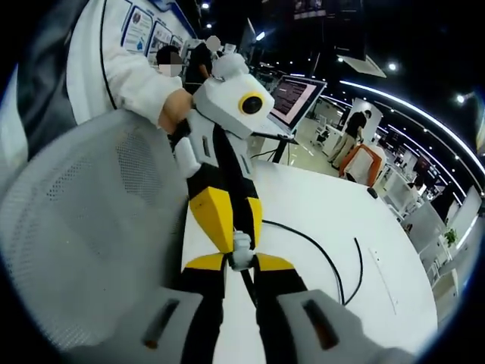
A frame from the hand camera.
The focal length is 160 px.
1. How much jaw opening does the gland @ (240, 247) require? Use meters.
0.016 m
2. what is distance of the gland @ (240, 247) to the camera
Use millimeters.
113 mm
